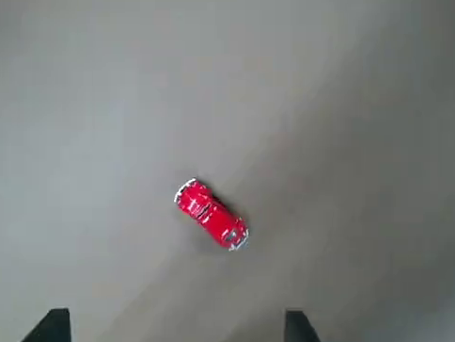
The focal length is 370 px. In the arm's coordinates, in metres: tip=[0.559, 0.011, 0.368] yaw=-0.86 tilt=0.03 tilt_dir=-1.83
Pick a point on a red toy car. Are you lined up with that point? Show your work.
Red toy car: at (194, 197)
Spot straight below the gripper: (193, 197)
Gap right in the image ~ 0.001 m
Gap up in the image ~ 0.000 m
Image right, in the arm's axes = (cos(yaw), sin(yaw)) = (cos(-0.86), sin(-0.86)) = (0.652, -0.758)
Image up, in the arm's axes = (-sin(yaw), cos(yaw)) = (0.758, 0.652)
Move = gap right * image right + gap up * image up = 0.001 * (0.652, -0.758) + 0.000 * (0.758, 0.652) = (0.001, -0.001) m
Target = tip + move = (0.559, 0.011) + (0.001, -0.001) = (0.560, 0.010) m
Distance to move = sqrt(0.001**2 + (-0.001)**2) = 0.001 m
Lined up (within 0.02 m)? 0.001 < 0.02, so yes
